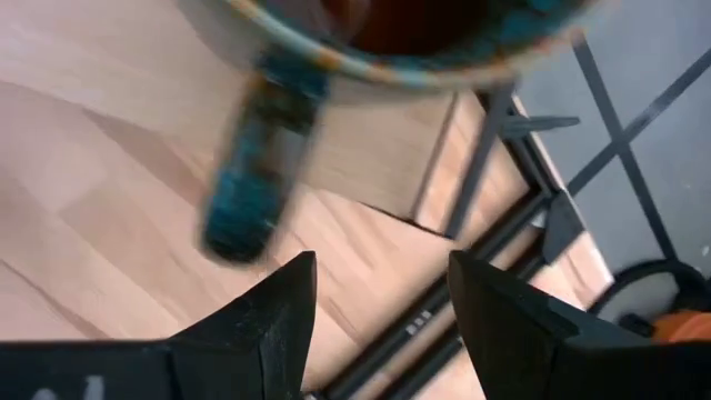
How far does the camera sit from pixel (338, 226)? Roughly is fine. About 33 centimetres
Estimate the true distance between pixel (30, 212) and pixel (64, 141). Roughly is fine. About 6 centimetres
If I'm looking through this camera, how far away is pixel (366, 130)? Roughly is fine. About 18 centimetres
